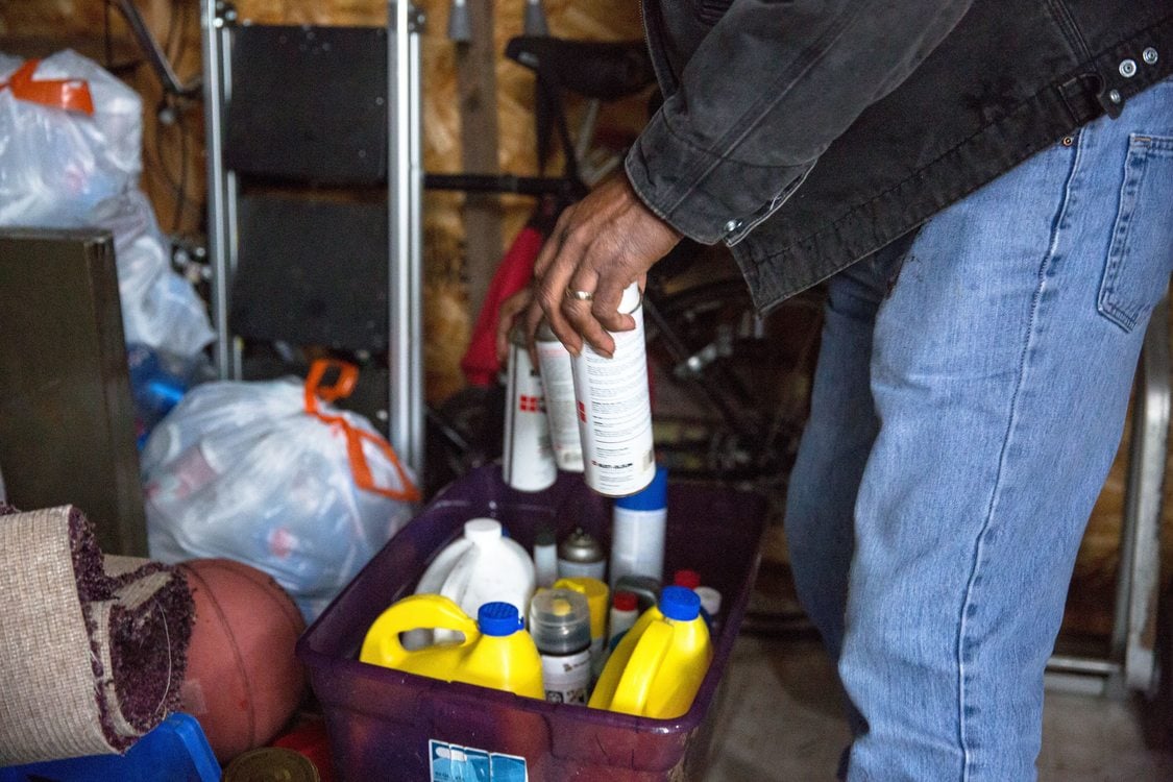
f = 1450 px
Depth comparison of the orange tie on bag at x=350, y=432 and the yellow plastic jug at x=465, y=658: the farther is the orange tie on bag.
